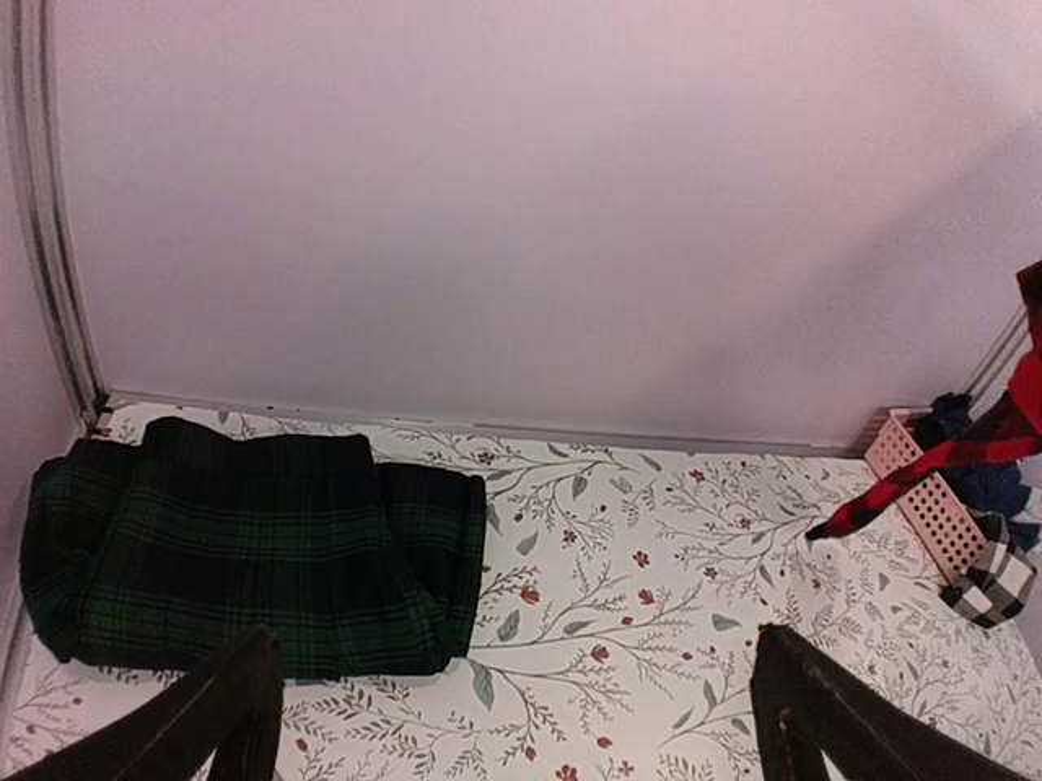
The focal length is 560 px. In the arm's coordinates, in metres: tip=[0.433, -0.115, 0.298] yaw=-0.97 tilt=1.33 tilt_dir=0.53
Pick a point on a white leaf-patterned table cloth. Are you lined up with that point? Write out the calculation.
White leaf-patterned table cloth: pixel (639, 568)
Where the gripper would land, going straight down: below the image
Gap right in the image ≈ 0.197 m
Gap up in the image ≈ 0.217 m
Image right, in the arm's axes = (cos(yaw), sin(yaw)) = (cos(-0.97), sin(-0.97)) = (0.565, -0.825)
Image up, in the arm's axes = (-sin(yaw), cos(yaw)) = (0.825, 0.565)
Move = gap right · image right + gap up · image up = 0.197 · (0.565, -0.825) + 0.217 · (0.825, 0.565) = (0.290, -0.040) m
Target = tip + move = (0.433, -0.115) + (0.290, -0.040) = (0.723, -0.155) m
Distance to move = √(0.290² + (-0.040)²) = 0.293 m
Lined up (within 0.02 m)? 0.293 ≥ 0.02, so no
